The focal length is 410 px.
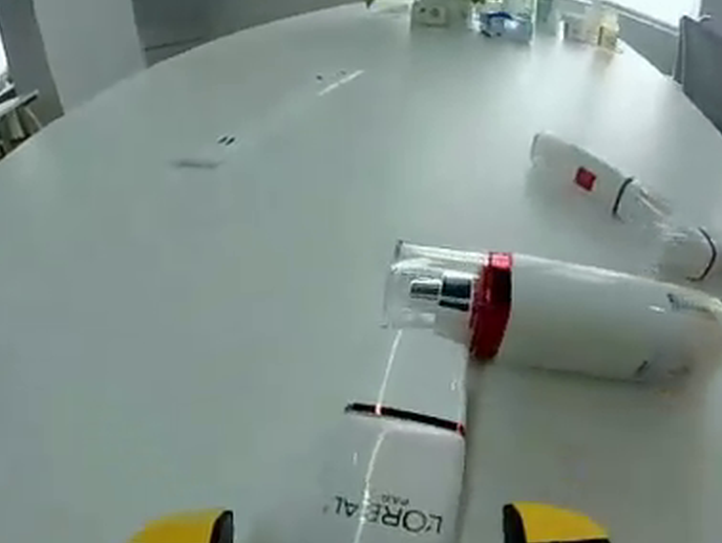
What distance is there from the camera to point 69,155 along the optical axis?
0.405 meters

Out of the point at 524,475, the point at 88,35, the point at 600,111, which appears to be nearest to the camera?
the point at 524,475

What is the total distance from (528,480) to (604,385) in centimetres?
6.1

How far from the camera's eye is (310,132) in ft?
1.129

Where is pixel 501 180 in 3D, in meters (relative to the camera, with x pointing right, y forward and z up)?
(0.100, 0.274, 0.067)

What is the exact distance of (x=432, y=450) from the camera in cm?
11.4

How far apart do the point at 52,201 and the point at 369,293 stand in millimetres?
347

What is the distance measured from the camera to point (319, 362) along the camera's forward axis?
16.8 centimetres

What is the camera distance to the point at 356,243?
225 mm

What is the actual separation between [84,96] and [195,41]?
3.453 feet

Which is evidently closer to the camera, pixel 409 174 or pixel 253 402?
pixel 253 402

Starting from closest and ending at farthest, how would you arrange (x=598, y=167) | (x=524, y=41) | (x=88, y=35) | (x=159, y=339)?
(x=159, y=339), (x=598, y=167), (x=524, y=41), (x=88, y=35)

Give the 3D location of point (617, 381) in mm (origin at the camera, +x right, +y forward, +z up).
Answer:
(117, 152, -46)

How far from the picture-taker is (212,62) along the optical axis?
66.2 centimetres

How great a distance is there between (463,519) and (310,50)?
716mm

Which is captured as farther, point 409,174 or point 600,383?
point 409,174

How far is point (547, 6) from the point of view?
0.929 metres

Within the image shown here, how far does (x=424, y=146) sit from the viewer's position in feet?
1.029

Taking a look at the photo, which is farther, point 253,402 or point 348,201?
point 348,201

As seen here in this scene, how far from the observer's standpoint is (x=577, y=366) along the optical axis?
5.78 inches

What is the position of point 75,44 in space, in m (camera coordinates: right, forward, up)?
(-1.588, 1.590, 1.361)

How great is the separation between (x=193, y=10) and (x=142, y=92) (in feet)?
8.339

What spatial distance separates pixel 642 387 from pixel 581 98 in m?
0.448
